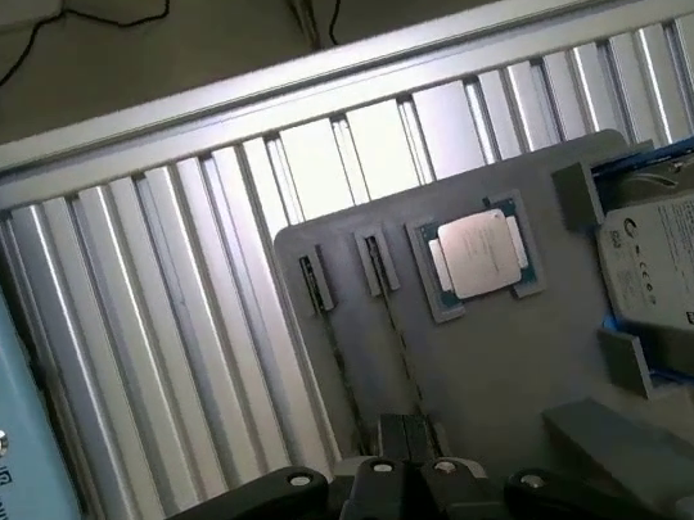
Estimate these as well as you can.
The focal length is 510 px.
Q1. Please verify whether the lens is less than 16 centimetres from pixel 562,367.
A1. No

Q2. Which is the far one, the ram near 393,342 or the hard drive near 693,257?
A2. The ram is further away.

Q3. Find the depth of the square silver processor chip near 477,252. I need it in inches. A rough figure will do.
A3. Looks like 11 inches.

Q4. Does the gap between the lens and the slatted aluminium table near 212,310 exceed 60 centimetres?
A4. No

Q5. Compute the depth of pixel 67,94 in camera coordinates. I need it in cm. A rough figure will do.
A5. The camera is 115 centimetres from pixel 67,94.

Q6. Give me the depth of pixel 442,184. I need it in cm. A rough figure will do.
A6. About 29 centimetres from the camera.

